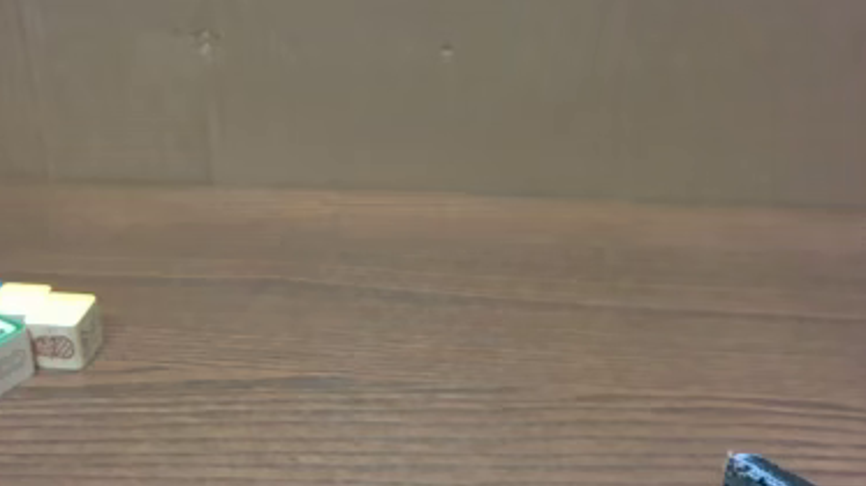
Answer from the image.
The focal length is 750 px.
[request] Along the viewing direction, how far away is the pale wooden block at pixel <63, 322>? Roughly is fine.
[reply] 40 centimetres
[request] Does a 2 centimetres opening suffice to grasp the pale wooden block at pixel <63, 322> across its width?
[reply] nope
